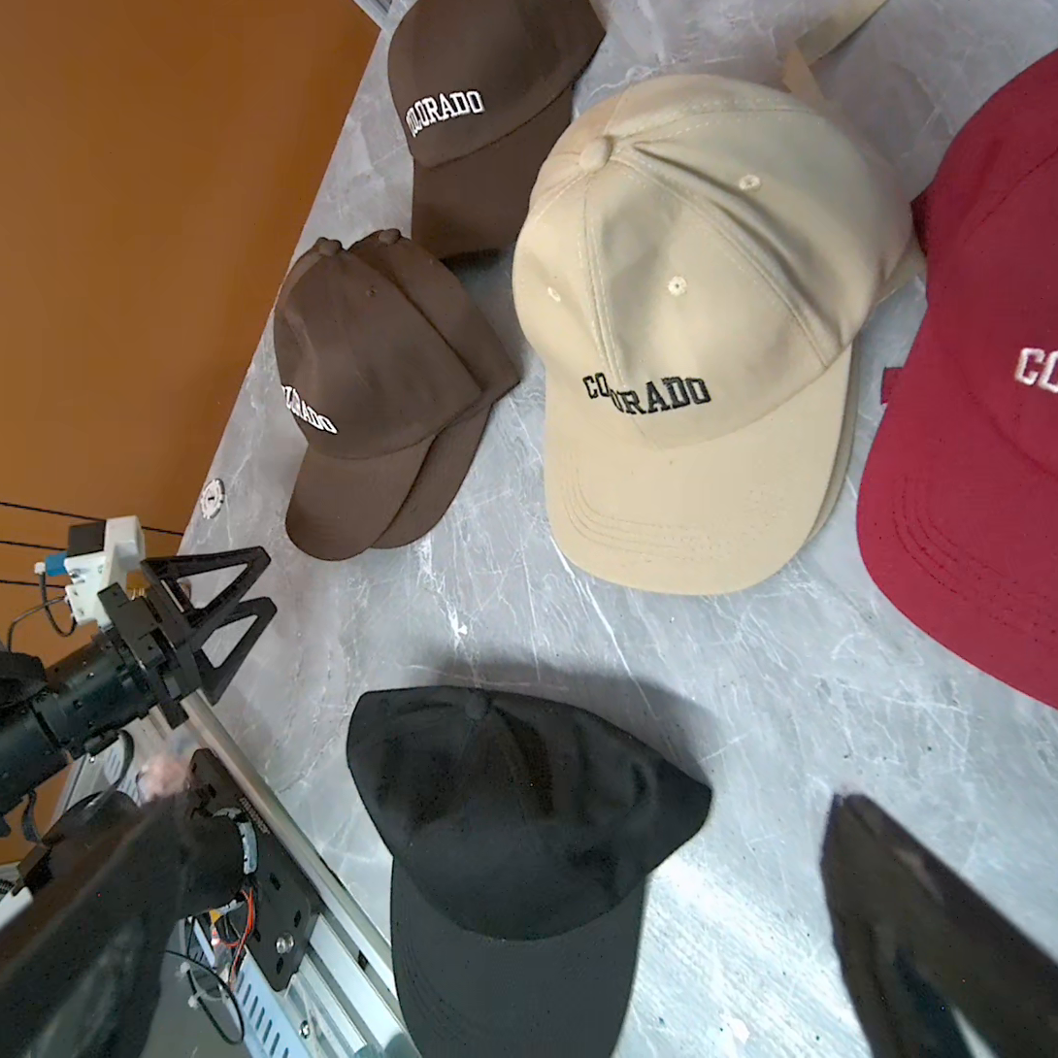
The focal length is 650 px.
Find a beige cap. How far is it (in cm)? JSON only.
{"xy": [713, 247], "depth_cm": 30.0}
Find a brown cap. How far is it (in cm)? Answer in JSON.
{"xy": [494, 45], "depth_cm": 47.6}
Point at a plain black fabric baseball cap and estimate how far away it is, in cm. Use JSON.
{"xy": [526, 809], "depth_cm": 32.5}
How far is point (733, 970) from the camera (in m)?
0.320
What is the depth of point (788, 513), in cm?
33.6
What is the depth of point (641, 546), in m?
0.369
